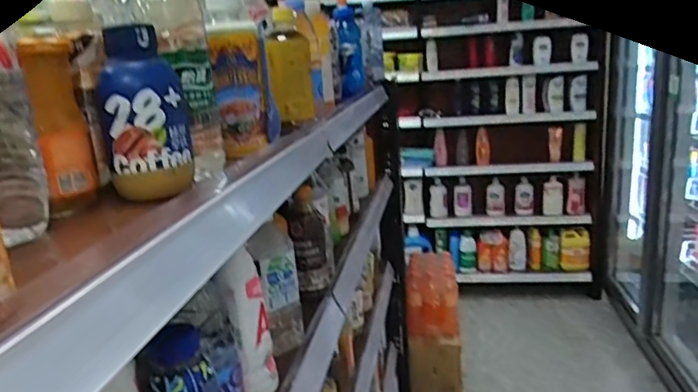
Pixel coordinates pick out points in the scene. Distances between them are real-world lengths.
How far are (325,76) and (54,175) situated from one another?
602 millimetres

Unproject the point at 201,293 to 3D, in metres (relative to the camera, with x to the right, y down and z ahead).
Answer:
(-0.147, 0.097, 0.543)

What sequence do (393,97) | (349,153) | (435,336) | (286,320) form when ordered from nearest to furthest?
(286,320) → (349,153) → (393,97) → (435,336)

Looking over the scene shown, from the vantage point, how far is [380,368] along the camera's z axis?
175.8cm

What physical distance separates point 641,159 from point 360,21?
166.7 centimetres

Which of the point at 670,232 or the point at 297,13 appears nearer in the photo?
the point at 297,13

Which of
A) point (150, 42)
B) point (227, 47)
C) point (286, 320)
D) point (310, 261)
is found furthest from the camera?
point (310, 261)

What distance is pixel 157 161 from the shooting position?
0.427 meters

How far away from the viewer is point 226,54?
0.578 metres

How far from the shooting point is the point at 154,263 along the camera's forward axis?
1.109 ft

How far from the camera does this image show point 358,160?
1.446m

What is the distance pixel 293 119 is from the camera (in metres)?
0.783

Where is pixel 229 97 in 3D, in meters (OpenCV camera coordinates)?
(-0.130, -0.107, 0.595)

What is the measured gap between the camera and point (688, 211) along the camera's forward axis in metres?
2.390

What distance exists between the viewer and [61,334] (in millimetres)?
259

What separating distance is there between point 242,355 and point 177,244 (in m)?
0.268

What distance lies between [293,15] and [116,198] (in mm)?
497

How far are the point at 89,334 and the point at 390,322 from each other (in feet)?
5.995

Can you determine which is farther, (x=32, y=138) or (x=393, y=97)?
(x=393, y=97)

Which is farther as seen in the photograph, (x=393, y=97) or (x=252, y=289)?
(x=393, y=97)

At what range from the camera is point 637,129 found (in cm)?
254.1

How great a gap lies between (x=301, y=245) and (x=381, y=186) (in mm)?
992

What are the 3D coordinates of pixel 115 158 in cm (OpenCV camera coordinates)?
(-18.3, -2.9, 42.7)
